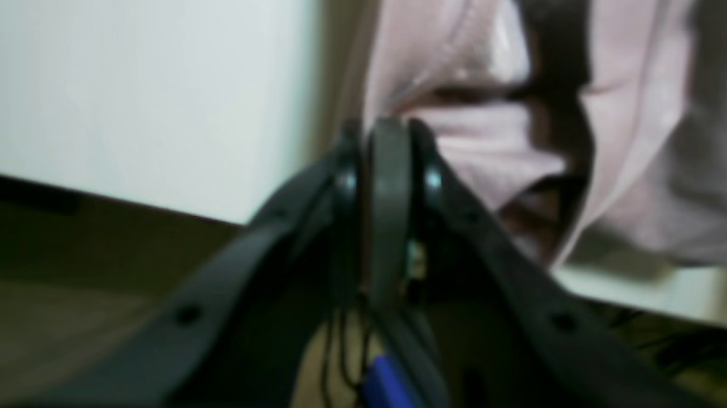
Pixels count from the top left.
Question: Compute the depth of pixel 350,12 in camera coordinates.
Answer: About 15 centimetres.

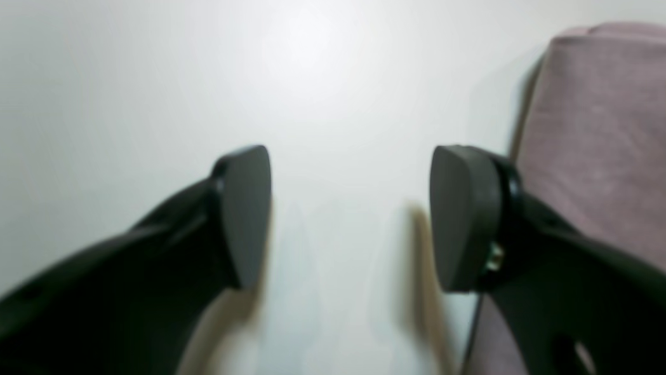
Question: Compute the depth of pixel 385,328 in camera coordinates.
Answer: About 13 centimetres.

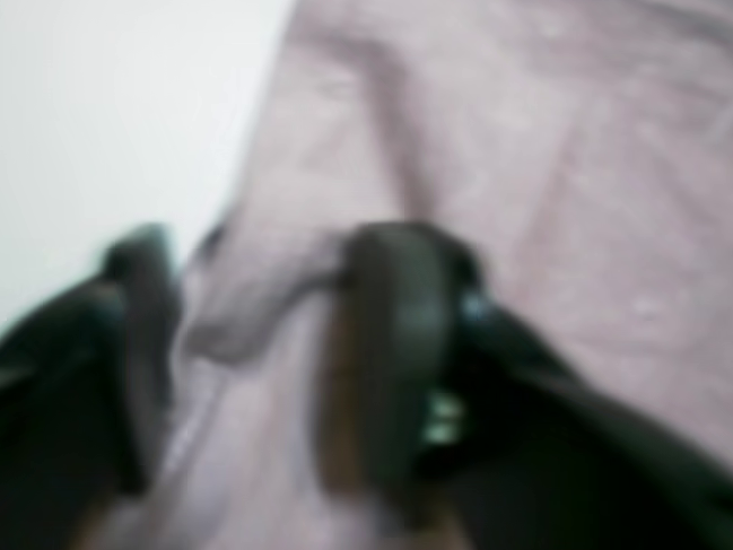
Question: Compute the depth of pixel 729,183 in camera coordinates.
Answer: About 13 centimetres.

